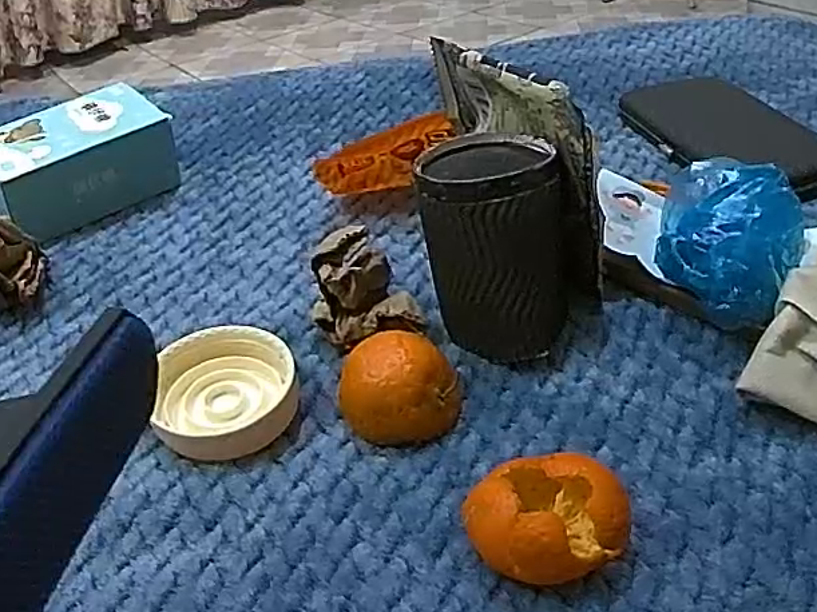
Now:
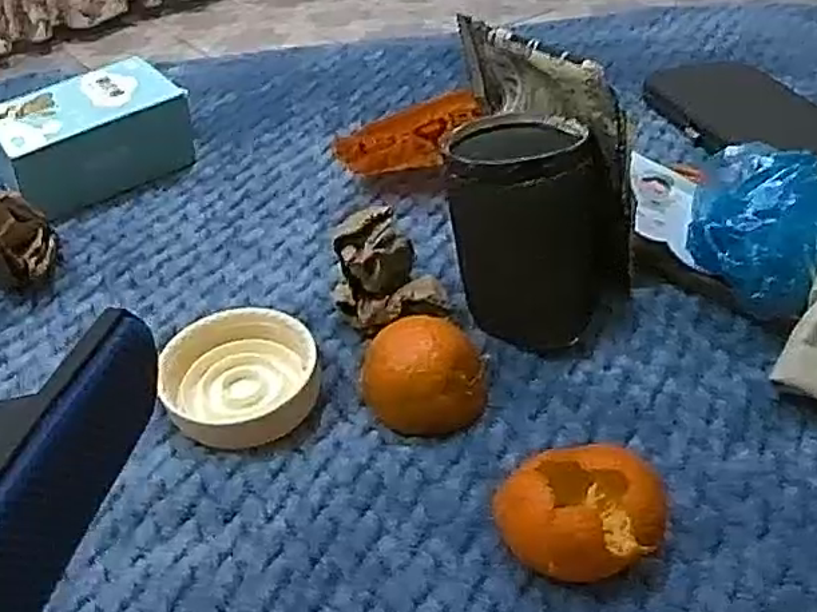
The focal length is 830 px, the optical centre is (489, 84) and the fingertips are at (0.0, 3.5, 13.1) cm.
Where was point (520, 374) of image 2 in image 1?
[492, 386]
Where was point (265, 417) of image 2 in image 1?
[245, 430]
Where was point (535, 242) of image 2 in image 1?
[504, 258]
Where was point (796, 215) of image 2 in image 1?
[761, 228]
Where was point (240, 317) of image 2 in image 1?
[221, 334]
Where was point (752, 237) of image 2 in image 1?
[717, 249]
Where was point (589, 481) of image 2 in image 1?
[556, 488]
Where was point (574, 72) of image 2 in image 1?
[540, 93]
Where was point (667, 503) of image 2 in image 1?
[632, 508]
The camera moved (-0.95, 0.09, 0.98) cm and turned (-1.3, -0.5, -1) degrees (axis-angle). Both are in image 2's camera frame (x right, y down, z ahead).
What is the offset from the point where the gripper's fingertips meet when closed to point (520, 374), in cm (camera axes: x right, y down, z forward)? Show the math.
Match in image 1: (492, 386)
Lens distortion: small
With the camera's turn undone = (492, 386) rotated by (1.3, 0.5, 1) degrees = (494, 365)
Parallax in x = 494 − 520 = -26 px
Pixels from centre = 494 − 489 = 5 px
Depth = (focal length × move right − pixels from centre × move ahead) ÷ parallax = (830 × (-0.95) − 5 × 0.98) ÷ (-26) = (-788.5 − 4.9) ÷ (-26) = -793.4 ÷ (-26) = 30.5 cm
Right of the camera ≈ 1.2 cm
Down from the camera ≈ 11.2 cm
Offset = (right, down, depth) − fingertips = (1.2, 11.2, 30.5) − (0.0, 3.5, 13.1) = (1.2, 7.7, 17.4) cm
Would the fingertips close on that exact spot? no
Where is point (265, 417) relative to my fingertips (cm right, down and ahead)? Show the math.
Match in image 1: (245, 430)
Lens distortion: too large to triangulate
Depth by eye ≈ 25.6 cm
Right of the camera ≈ -7.6 cm
Down from the camera ≈ 11.2 cm
Offset = (right, down, depth) − fingertips = (-7.6, 11.2, 25.6) − (0.0, 3.5, 13.1) = (-7.6, 7.7, 12.5) cm
Would the fingertips close on that exact spot? no
